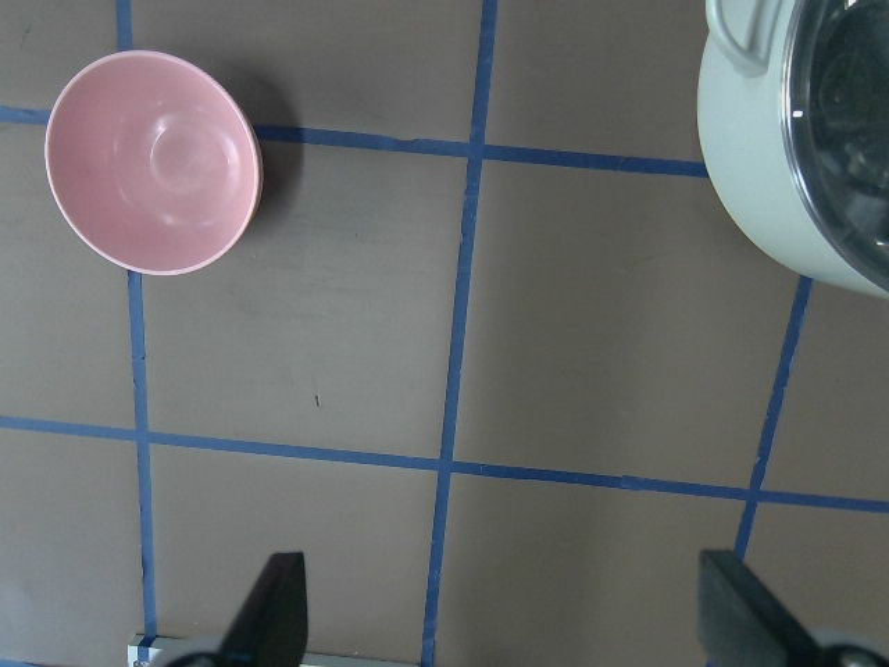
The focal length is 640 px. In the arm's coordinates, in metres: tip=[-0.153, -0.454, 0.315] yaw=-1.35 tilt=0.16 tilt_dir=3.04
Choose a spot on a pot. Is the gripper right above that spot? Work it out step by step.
Pot: at (795, 70)
Spot straight below the gripper: (487, 303)
Gap right in the image: about 0.142 m
Gap up in the image: about 0.139 m
Image right, in the arm's axes = (cos(yaw), sin(yaw)) = (cos(-1.35), sin(-1.35)) = (0.219, -0.976)
Image up, in the arm's axes = (-sin(yaw), cos(yaw)) = (0.976, 0.219)
Move = gap right * image right + gap up * image up = 0.142 * (0.219, -0.976) + 0.139 * (0.976, 0.219) = (0.167, -0.108) m
New position = tip + move = (-0.153, -0.454) + (0.167, -0.108) = (0.014, -0.562) m
Distance to move = sqrt(0.167^2 + (-0.108)^2) = 0.199 m
Lined up (within 0.02 m)? 0.199 >= 0.02, so no
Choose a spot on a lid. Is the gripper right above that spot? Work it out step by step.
Lid: at (823, 45)
Spot straight below the gripper: (487, 303)
Gap right in the image: about 0.160 m
Gap up in the image: about 0.153 m
Image right, in the arm's axes = (cos(yaw), sin(yaw)) = (cos(-1.35), sin(-1.35)) = (0.219, -0.976)
Image up, in the arm's axes = (-sin(yaw), cos(yaw)) = (0.976, 0.219)
Move = gap right * image right + gap up * image up = 0.160 * (0.219, -0.976) + 0.153 * (0.976, 0.219) = (0.184, -0.123) m
New position = tip + move = (-0.153, -0.454) + (0.184, -0.123) = (0.031, -0.577) m
Distance to move = sqrt(0.184^2 + (-0.123)^2) = 0.221 m
Lined up (within 0.02 m)? 0.221 >= 0.02, so no
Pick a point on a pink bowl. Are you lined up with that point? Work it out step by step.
Pink bowl: at (156, 166)
Spot straight below the gripper: (487, 303)
Gap right in the image: about -0.225 m
Gap up in the image: about 0.098 m
Image right, in the arm's axes = (cos(yaw), sin(yaw)) = (cos(-1.35), sin(-1.35)) = (0.219, -0.976)
Image up, in the arm's axes = (-sin(yaw), cos(yaw)) = (0.976, 0.219)
Move = gap right * image right + gap up * image up = -0.225 * (0.219, -0.976) + 0.098 * (0.976, 0.219) = (0.046, 0.241) m
New position = tip + move = (-0.153, -0.454) + (0.046, 0.241) = (-0.107, -0.213) m
Distance to move = sqrt(0.046^2 + 0.241^2) = 0.245 m
Lined up (within 0.02 m)? 0.245 >= 0.02, so no
